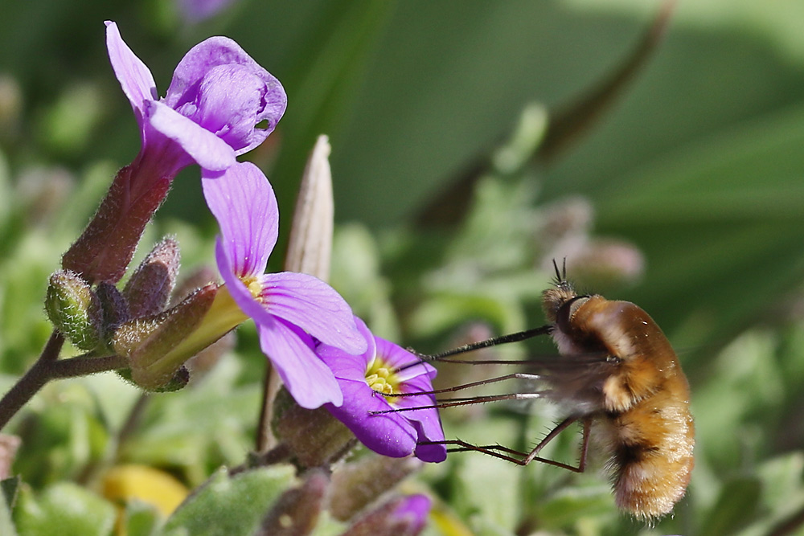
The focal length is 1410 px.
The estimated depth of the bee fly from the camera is 6.3 centimetres.
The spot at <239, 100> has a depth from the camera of 5.9 centimetres.
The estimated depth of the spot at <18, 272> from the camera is 8.1 centimetres.
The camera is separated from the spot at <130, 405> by 8.0 centimetres.
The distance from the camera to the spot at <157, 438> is 7.8 centimetres.
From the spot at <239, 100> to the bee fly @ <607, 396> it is 2.1 centimetres.
